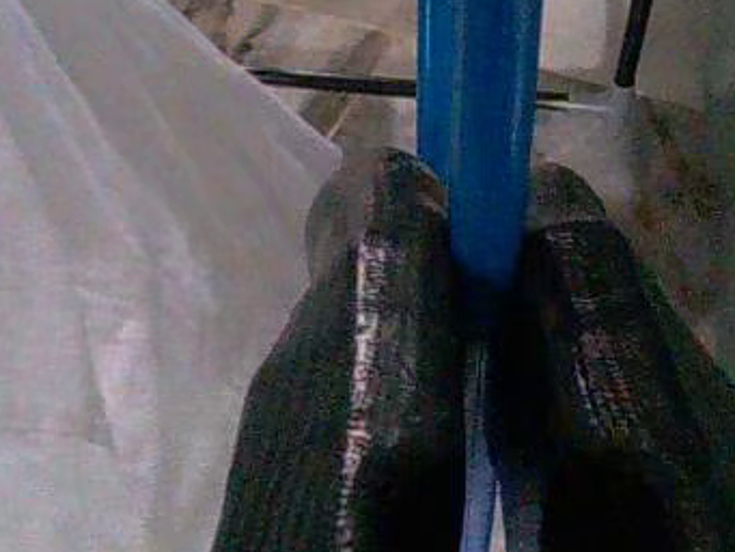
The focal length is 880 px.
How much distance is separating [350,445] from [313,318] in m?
0.014

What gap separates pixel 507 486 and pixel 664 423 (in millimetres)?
19

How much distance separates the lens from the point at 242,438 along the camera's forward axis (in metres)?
0.067

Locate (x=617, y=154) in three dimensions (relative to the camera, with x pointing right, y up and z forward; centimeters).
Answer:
(23.9, 11.6, 82.5)

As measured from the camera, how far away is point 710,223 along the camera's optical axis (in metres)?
0.790

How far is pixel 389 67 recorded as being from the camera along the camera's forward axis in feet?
2.822

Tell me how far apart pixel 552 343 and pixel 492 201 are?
0.043 feet

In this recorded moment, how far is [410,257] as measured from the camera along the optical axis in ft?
0.234

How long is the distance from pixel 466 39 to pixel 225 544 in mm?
40

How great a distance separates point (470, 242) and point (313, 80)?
807 millimetres

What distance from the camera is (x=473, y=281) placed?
7.6cm

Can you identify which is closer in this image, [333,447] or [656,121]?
[333,447]

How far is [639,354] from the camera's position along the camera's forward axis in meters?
0.065

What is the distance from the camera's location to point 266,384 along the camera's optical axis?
68 millimetres

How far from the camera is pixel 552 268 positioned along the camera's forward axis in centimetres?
7.2

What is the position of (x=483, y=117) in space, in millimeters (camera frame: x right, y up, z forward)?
(9, 13, 69)

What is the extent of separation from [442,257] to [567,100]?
0.804m

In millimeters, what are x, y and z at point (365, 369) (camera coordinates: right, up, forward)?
(0, -6, 62)

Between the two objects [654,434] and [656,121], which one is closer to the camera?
[654,434]

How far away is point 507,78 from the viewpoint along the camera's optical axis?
67mm
